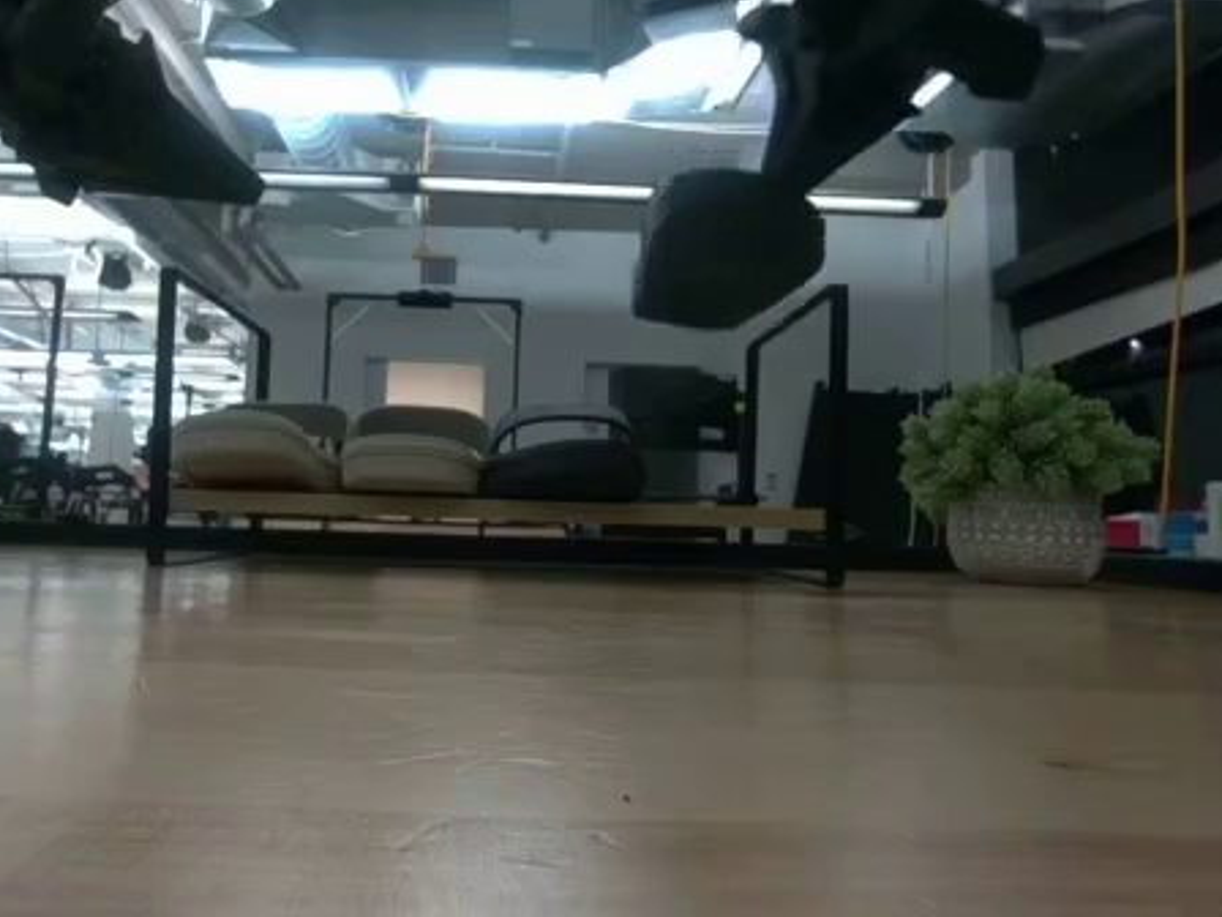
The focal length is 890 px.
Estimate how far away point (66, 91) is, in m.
0.30
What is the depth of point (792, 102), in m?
0.43
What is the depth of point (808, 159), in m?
0.42
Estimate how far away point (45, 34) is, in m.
0.29
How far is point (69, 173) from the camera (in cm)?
46.1
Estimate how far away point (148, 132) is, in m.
0.38
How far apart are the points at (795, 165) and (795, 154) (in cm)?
0.6
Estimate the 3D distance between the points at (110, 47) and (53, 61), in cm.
6.7
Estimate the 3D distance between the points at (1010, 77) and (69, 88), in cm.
34.2
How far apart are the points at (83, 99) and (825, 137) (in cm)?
32.6
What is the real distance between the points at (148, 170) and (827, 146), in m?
0.31
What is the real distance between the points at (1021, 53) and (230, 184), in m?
0.33
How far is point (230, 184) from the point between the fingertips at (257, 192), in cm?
1.6
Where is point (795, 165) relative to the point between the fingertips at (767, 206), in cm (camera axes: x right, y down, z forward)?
0.7, -1.5, -1.9
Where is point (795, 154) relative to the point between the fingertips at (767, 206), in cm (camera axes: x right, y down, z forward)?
0.6, -1.9, -2.3
